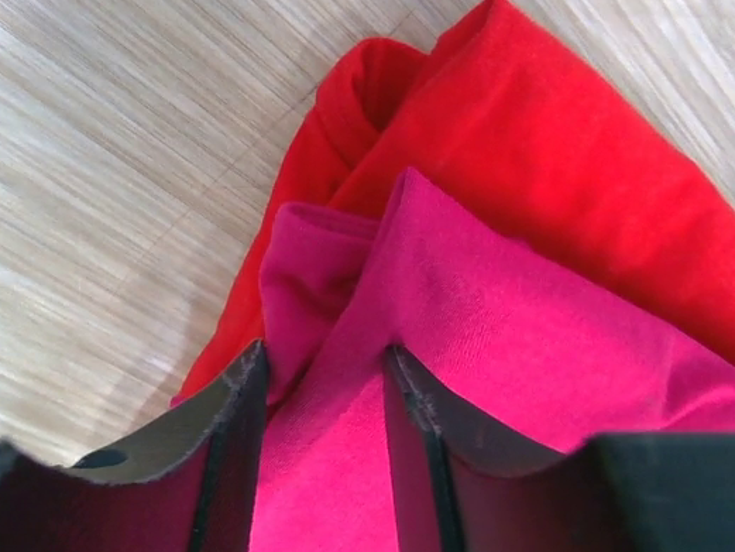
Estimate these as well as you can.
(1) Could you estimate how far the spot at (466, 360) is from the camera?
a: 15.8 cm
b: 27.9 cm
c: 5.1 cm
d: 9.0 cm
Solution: a
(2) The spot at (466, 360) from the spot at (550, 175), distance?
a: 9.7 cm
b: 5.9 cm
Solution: b
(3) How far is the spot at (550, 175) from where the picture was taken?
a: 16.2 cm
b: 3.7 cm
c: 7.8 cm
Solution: a
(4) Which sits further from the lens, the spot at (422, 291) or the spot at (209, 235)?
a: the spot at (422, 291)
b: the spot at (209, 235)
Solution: b
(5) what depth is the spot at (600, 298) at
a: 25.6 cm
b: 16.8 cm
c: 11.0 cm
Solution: b
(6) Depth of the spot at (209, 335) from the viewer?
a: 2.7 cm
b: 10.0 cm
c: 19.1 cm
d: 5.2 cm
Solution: c
